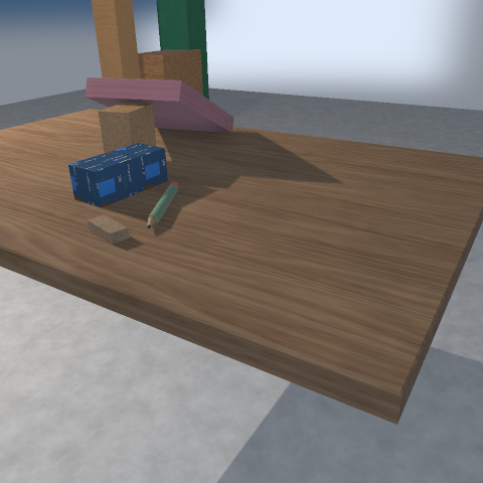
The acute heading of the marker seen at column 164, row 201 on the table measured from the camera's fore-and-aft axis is 6 deg.
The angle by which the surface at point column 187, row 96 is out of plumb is 0 deg.
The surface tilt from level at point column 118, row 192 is 90 deg.
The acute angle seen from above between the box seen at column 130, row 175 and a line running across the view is 54 deg.
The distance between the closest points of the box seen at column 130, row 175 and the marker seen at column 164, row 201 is 3.2cm.
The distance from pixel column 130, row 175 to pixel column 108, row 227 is 14.0cm.
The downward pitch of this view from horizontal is 26 deg.
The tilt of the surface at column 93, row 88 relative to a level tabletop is 66 deg.
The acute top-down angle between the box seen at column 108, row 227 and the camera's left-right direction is 47 deg.
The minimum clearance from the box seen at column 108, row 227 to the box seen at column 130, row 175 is 5.8cm.
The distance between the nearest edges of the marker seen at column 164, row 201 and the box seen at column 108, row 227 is 2.3cm.
